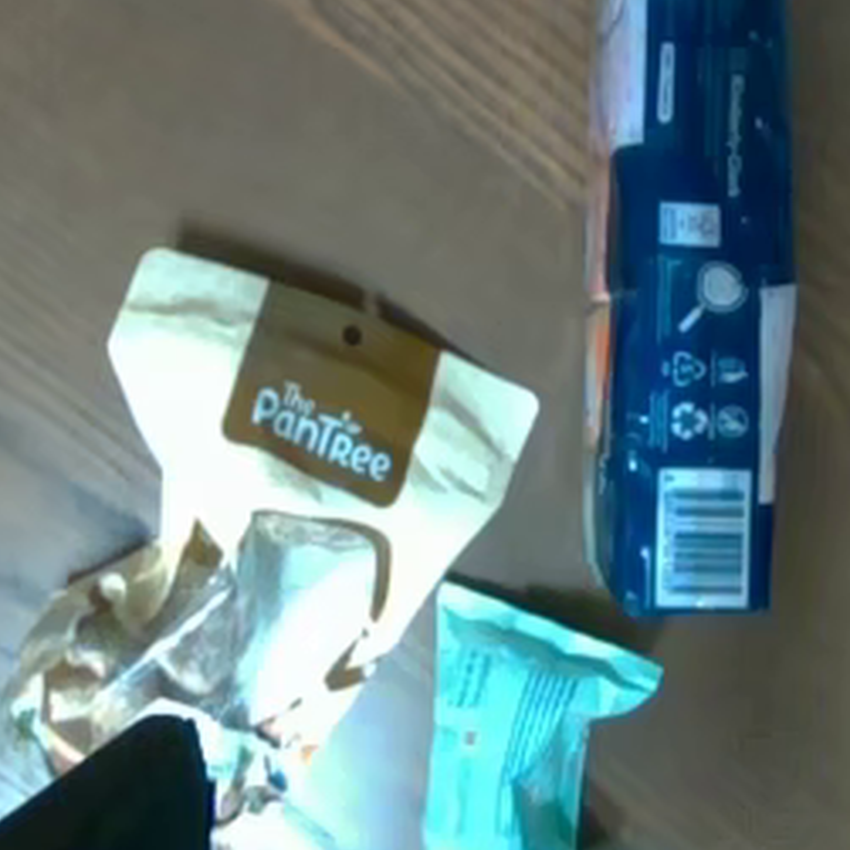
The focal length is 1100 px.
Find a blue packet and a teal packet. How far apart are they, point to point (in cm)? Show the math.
Blue packet: at (692, 204), depth ≈ 36.7 cm
Teal packet: at (526, 678), depth ≈ 39.5 cm
Offset across the image ≈ 17.4 cm
Depth offset = 39.5 - 36.7 = 2.8 cm
Total distance = √(offset across the image² + depth offset²) = √(17.4² + 2.8²) = 17.6 cm
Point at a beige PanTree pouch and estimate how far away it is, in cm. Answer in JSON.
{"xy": [333, 435], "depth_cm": 38.3}
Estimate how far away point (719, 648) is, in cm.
43.9
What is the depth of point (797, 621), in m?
0.442
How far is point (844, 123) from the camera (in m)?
0.445
